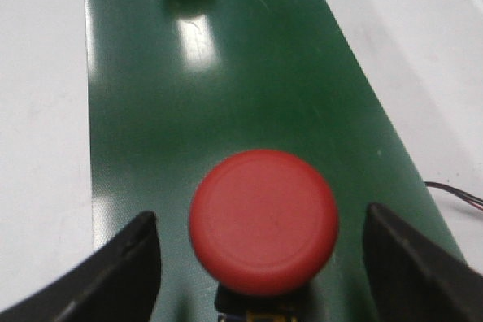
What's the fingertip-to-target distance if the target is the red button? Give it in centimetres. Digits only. 1.1
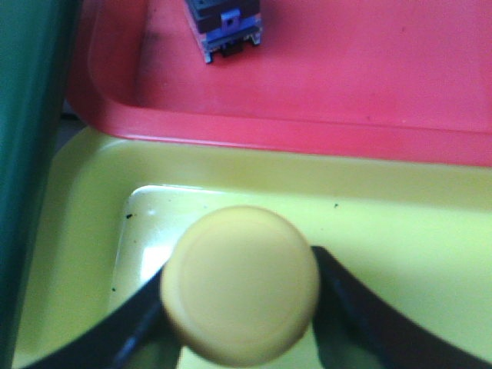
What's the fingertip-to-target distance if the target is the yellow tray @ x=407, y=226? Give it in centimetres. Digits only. 9.1
